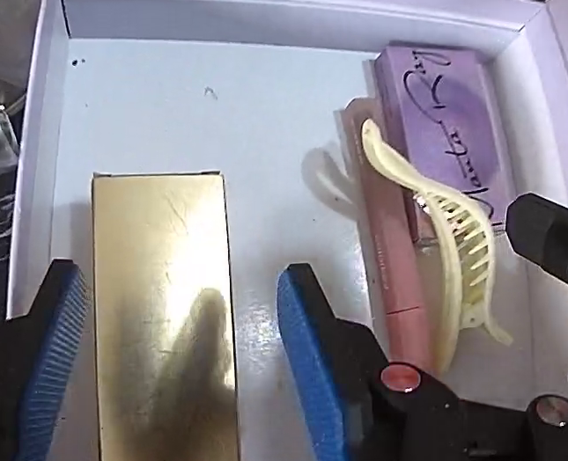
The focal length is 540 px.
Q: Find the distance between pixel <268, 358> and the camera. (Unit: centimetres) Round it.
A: 21
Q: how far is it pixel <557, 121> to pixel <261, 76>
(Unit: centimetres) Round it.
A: 14
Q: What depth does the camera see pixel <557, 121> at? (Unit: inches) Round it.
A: 9
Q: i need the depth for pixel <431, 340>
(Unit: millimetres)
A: 216
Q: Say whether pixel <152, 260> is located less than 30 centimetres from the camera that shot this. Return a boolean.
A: True
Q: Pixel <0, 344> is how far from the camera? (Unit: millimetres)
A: 86
